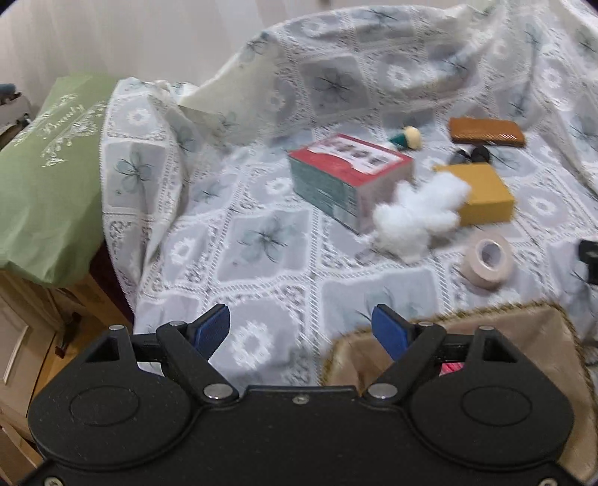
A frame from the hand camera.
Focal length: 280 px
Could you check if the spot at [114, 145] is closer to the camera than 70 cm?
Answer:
Yes.
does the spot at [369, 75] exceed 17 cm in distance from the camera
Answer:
Yes.
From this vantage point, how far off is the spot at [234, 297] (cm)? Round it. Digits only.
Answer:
27
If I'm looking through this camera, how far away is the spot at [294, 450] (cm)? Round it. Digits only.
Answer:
4
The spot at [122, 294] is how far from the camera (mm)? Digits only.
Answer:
368
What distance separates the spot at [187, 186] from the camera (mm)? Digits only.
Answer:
477
